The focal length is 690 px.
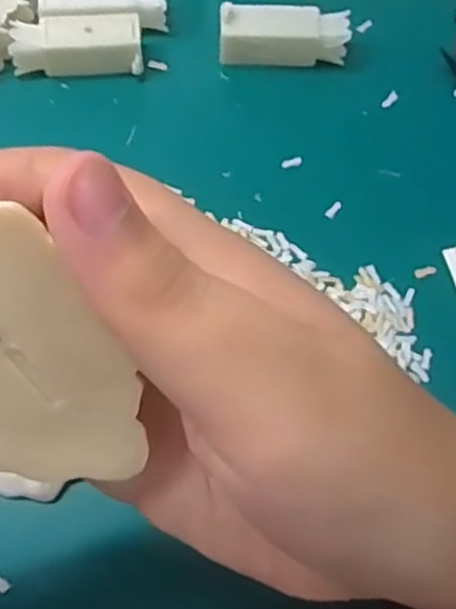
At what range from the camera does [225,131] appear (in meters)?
0.33

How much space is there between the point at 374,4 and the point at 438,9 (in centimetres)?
3.3

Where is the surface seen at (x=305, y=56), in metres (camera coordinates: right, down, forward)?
(0.037, -0.120, 0.343)

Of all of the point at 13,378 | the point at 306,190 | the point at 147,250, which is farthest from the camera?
the point at 306,190

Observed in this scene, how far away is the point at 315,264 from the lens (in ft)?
0.98

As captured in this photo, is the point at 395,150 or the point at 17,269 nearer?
the point at 17,269

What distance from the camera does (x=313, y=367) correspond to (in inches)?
4.80

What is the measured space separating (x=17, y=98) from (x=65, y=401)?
235 millimetres

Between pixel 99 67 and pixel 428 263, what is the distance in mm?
178

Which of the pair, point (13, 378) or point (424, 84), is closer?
point (13, 378)

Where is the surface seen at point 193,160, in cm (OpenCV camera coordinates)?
(-1.6, -6.6, 32.1)

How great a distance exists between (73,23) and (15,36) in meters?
0.03

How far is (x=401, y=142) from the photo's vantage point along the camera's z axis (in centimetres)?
33.2

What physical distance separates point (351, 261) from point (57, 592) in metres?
0.18

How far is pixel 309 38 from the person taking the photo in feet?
1.10

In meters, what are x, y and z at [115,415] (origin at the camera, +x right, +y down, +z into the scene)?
(-0.025, 0.024, 0.148)

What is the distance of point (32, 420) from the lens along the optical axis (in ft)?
0.49

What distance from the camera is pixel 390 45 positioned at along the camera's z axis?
35.5 cm

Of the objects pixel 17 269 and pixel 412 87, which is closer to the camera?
pixel 17 269

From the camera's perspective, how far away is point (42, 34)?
0.33m

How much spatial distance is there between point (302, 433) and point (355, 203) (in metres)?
0.21

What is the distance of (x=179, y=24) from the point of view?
355mm

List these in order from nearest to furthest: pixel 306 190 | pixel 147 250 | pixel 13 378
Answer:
pixel 147 250, pixel 13 378, pixel 306 190
